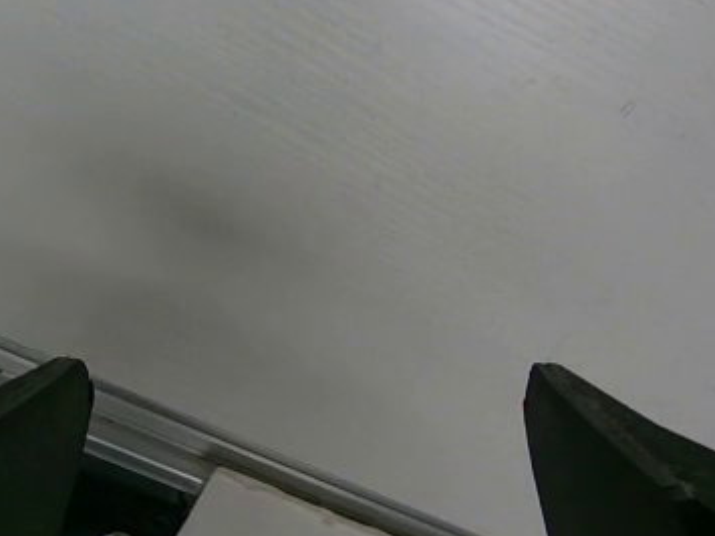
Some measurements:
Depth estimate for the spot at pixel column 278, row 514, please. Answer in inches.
It's about 14.3 in away.
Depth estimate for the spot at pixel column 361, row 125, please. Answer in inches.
It's about 11.8 in away.
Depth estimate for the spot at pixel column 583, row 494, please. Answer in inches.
It's about 4.5 in away.
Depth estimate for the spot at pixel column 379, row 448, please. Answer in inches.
It's about 14.1 in away.
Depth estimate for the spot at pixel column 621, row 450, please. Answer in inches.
It's about 3.9 in away.
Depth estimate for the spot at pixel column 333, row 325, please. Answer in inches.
It's about 13.1 in away.
